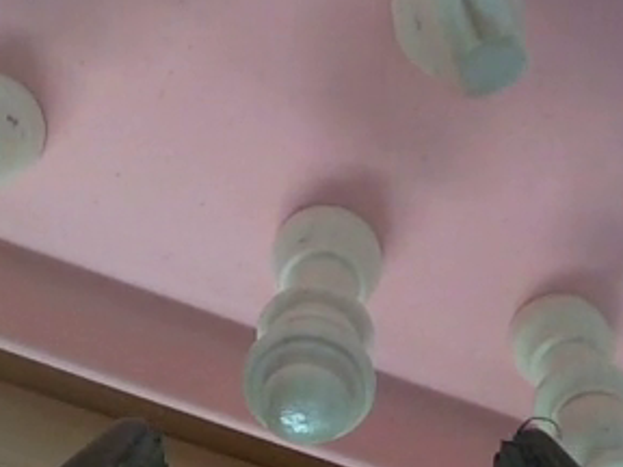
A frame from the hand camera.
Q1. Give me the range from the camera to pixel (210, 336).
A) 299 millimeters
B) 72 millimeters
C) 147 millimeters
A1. C) 147 millimeters

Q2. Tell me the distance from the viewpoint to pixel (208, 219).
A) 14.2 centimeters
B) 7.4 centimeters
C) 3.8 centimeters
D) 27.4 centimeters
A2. A) 14.2 centimeters

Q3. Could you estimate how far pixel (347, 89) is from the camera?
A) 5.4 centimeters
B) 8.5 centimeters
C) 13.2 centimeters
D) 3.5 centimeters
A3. C) 13.2 centimeters

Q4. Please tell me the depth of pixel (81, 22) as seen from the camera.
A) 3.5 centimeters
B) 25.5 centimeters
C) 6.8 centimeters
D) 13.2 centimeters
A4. D) 13.2 centimeters

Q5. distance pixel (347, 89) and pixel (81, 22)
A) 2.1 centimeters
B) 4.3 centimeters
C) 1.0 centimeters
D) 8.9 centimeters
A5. B) 4.3 centimeters

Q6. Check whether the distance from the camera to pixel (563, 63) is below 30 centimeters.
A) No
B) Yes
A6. B) Yes

